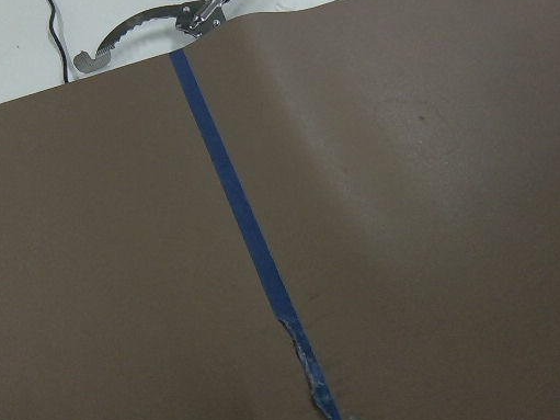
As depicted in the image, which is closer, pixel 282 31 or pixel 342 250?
pixel 342 250

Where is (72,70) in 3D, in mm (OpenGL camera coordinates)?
(-201, 135, -481)

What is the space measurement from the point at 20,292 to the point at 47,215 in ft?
0.149

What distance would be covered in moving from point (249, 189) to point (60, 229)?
107mm

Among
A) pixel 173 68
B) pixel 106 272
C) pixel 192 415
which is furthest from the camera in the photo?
pixel 173 68

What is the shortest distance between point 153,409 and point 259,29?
0.809 ft

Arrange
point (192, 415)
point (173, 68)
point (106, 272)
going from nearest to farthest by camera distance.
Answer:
point (192, 415) → point (106, 272) → point (173, 68)

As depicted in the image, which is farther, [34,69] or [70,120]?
[34,69]

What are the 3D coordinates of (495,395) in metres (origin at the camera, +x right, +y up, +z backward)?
(0.095, -0.082, -0.232)

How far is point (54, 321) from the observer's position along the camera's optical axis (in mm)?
254

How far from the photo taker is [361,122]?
30.8 cm

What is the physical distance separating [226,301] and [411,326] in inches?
3.55

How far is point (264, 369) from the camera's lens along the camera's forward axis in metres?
0.240

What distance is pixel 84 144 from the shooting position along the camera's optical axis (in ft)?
1.005

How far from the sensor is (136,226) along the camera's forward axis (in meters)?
0.278

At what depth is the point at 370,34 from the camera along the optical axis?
0.344 m

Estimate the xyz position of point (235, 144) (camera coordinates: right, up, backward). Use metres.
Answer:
(-0.027, 0.039, -0.302)

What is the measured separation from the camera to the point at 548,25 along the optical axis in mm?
343

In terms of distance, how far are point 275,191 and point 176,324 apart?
0.293 feet

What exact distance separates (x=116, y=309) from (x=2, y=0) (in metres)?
0.453

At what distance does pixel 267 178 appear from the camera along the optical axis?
0.290 metres

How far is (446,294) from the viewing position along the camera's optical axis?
255 millimetres

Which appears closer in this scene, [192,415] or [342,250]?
[192,415]
